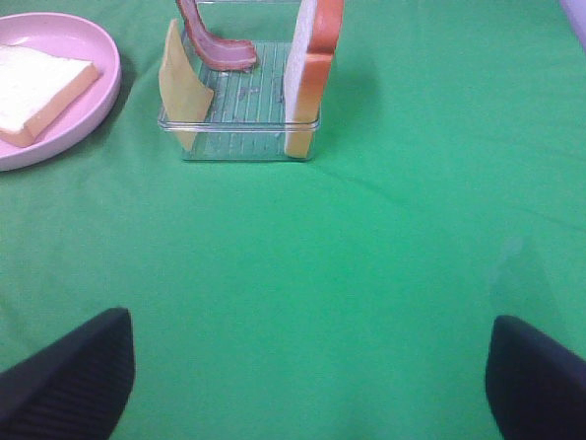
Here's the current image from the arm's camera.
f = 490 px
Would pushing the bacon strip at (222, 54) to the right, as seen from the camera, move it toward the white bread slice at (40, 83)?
no

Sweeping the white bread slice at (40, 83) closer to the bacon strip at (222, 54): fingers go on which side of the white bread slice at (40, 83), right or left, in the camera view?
left

